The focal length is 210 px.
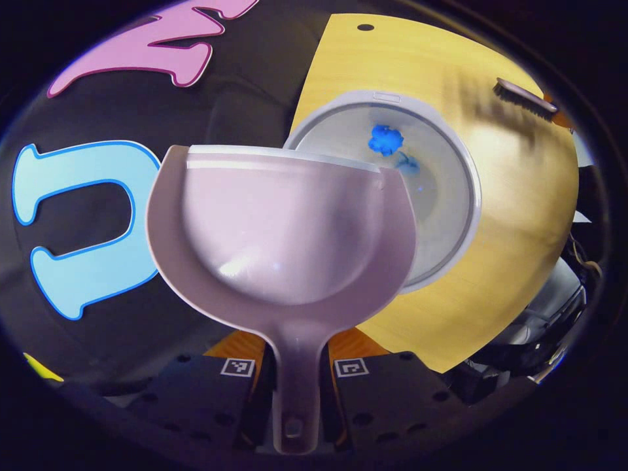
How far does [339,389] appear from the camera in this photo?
2.09 inches

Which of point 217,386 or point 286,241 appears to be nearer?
point 217,386

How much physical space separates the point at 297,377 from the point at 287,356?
1.5 cm

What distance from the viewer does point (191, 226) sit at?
12.7 cm

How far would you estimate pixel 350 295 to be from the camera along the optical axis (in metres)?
0.13

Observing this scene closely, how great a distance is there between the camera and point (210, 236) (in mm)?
131

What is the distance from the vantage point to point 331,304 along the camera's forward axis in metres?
0.13

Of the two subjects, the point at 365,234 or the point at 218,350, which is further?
the point at 365,234

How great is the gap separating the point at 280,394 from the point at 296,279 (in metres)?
0.09

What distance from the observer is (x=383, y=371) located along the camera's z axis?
6.2cm

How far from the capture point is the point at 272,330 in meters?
0.10

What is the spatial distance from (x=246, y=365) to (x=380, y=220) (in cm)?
13.5

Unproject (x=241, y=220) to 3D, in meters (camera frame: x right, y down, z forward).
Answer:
(-0.050, -0.012, 0.137)

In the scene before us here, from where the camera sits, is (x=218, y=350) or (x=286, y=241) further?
(x=286, y=241)

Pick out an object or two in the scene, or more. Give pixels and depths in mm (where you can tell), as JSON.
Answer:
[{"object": "white garbage bin", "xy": [458, 195]}, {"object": "pale lilac dustpan", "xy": [281, 229], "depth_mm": 143}]

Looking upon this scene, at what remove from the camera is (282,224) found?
0.470 ft

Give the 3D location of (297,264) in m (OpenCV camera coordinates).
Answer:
(-0.011, 0.023, 0.142)
